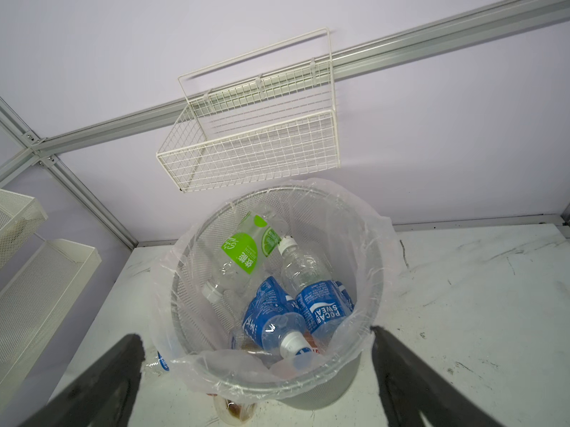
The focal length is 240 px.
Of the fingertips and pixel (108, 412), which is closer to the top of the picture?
the fingertips
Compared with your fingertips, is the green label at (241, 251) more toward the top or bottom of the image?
top
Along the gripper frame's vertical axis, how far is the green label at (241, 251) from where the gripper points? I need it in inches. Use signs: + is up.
-5.0
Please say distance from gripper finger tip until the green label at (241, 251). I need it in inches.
10.2
